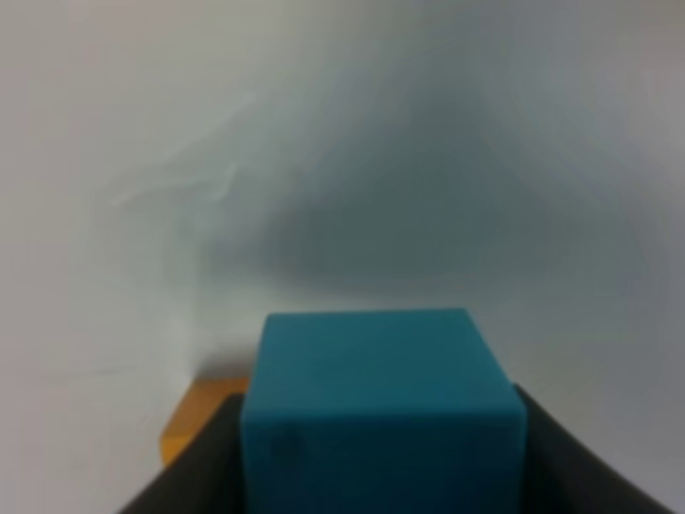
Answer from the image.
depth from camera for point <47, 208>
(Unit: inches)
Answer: 8.0in from the camera.
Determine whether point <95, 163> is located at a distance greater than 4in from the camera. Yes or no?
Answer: yes
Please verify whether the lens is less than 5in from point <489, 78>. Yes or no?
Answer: no
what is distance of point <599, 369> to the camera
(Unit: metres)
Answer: 0.207m.
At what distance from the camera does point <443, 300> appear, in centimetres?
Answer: The camera is 20.5cm from point <443, 300>.
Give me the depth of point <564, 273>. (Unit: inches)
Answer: I'd say 8.0in.
